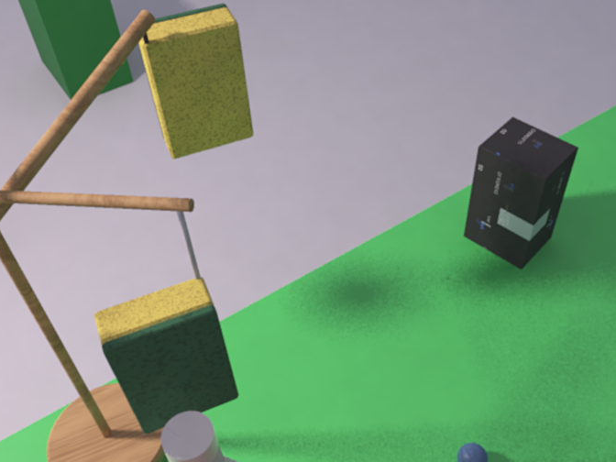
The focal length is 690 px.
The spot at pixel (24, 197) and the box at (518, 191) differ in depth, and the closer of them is the spot at pixel (24, 197).
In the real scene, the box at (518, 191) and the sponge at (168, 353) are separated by 0.42 meters, point to point.
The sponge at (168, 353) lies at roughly 0.42 meters from the camera.
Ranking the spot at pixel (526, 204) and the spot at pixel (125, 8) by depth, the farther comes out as the spot at pixel (125, 8).
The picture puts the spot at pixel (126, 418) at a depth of 0.65 meters.
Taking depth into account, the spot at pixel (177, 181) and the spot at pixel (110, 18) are 0.57 meters apart.
